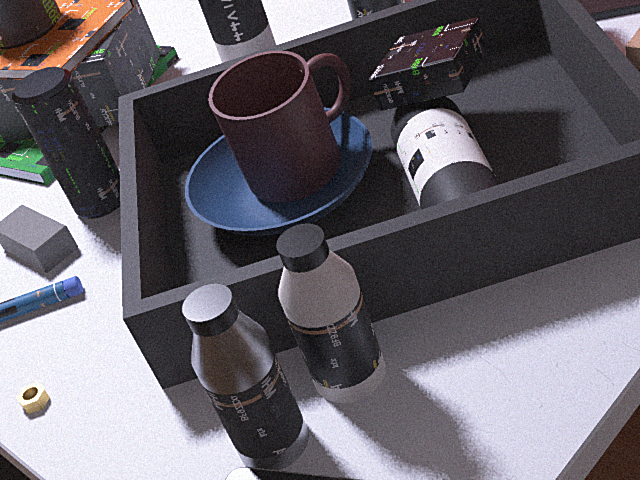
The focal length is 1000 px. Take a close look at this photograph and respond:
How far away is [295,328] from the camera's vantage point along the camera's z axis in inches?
24.82

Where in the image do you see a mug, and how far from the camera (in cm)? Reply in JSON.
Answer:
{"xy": [283, 135], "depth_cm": 77.6}

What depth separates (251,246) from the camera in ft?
2.661

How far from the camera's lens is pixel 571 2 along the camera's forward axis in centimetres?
82.2

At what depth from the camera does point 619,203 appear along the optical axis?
0.684 m

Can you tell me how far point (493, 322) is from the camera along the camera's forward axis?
26.95 inches

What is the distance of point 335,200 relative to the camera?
769 mm

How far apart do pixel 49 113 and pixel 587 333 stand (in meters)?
0.466

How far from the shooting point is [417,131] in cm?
77.0

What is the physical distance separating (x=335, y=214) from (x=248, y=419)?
0.826ft

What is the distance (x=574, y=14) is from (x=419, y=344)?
0.313 m

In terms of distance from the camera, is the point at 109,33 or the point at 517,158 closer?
the point at 517,158

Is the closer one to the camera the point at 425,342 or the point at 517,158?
the point at 425,342

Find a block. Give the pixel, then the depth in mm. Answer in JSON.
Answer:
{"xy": [36, 238], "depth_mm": 859}

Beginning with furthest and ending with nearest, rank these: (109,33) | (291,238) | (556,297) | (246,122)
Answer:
(109,33)
(246,122)
(556,297)
(291,238)

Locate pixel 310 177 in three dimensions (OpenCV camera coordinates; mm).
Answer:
(-8, -51, 812)

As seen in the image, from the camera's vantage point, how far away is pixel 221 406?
1.975 feet

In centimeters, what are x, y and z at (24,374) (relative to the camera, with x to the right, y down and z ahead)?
(-22.9, 10.4, 77.2)

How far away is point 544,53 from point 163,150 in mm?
362
